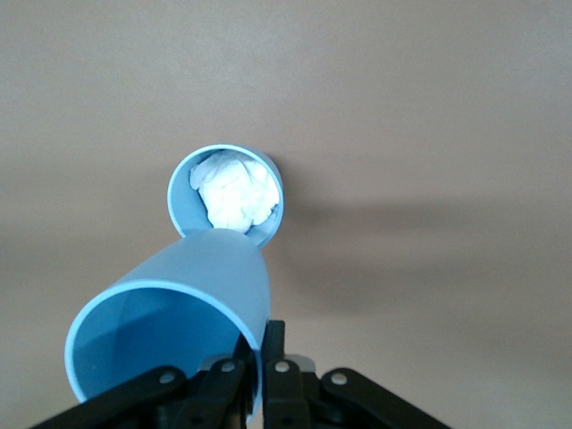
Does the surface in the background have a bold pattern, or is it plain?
It is plain, with no bold pattern on it.
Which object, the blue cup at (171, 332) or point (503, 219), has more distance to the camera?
Point (503, 219).
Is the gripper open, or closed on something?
Closed on a cup's rim.
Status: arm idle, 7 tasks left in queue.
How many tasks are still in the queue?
There are 7 tasks left in the queue.
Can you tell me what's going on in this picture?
A black gripper is holding a light blue cup by its rim over a plain greyish-beige surface, next to another blue cup with crumpled white material inside.
